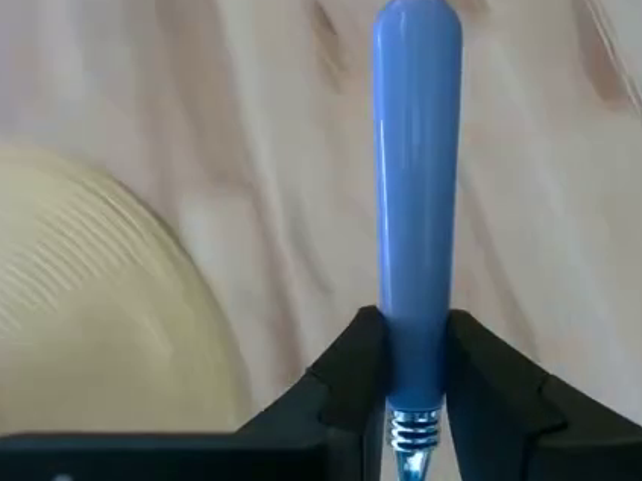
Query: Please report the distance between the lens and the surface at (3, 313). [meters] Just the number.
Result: 0.300
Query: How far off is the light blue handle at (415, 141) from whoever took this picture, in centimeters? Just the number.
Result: 8.8
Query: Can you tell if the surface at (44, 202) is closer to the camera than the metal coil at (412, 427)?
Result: no
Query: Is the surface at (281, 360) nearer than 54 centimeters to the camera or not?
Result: yes
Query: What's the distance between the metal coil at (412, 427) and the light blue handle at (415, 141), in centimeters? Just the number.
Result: 5.9
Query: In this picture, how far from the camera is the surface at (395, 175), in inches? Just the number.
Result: 3.6
